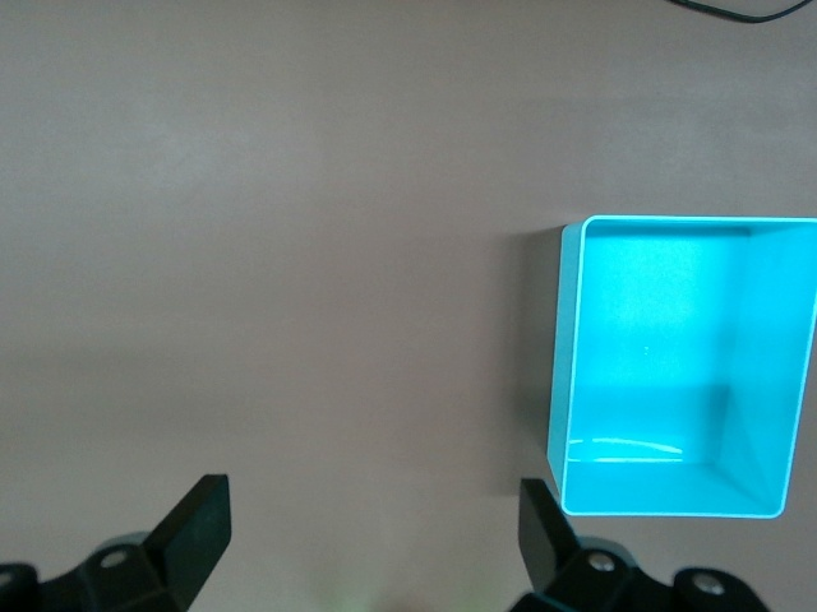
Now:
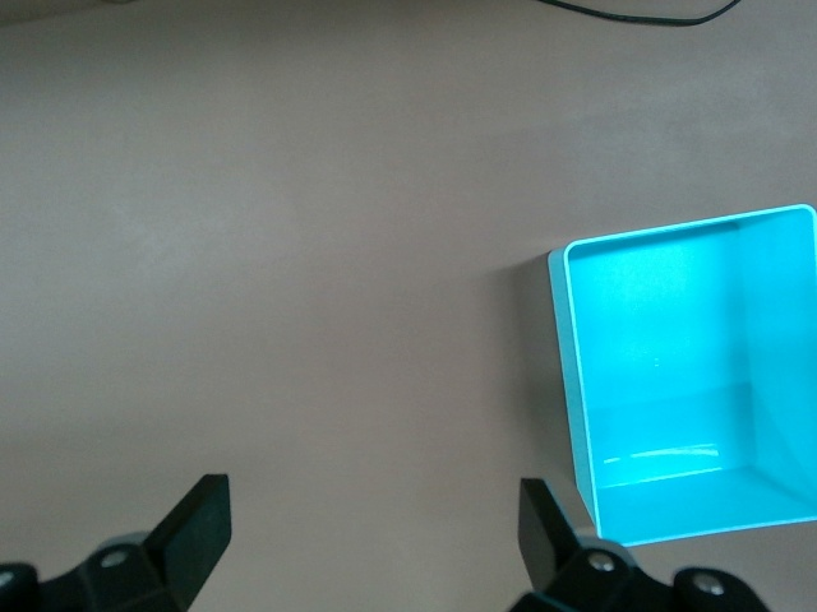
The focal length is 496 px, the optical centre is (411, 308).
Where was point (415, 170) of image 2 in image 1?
[450, 119]
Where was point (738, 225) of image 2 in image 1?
[750, 230]
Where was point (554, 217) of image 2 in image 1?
[577, 191]
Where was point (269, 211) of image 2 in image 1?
[297, 134]
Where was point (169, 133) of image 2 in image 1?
[207, 34]
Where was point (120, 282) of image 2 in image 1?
[133, 179]
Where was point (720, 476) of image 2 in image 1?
[682, 467]
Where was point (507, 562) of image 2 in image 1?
[468, 517]
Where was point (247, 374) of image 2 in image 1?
[247, 294]
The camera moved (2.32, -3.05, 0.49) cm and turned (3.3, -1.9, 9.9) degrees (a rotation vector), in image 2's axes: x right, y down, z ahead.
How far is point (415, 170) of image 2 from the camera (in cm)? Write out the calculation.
Same point in image 1: (450, 119)
Lens distortion: small
Without the rotation = (450, 119) rotated by (-3.3, 1.9, -9.9) degrees = (435, 145)
Parallax in y = 145 − 170 = -25 px
Pixels from centre = 145 − 308 = -163 px
Depth = (focal length × move down − pixels from centre × move ahead) / parallax = (496 × (-3.05) − (-163) × 0.49) / (-25) = (-1512.8 − (-79.87)) / (-25) = -1432.93 / (-25) = 57.3 cm
